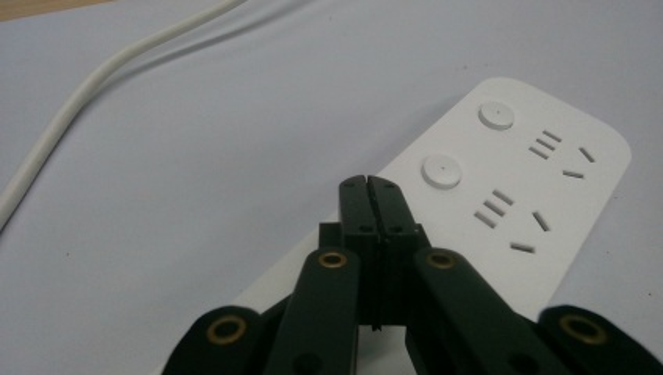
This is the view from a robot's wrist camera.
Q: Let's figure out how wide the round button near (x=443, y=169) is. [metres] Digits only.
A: 0.015
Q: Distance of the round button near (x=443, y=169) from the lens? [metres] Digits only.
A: 0.125
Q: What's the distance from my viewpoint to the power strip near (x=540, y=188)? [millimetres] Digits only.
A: 124
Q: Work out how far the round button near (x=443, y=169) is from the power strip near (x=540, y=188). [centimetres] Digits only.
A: 3.6
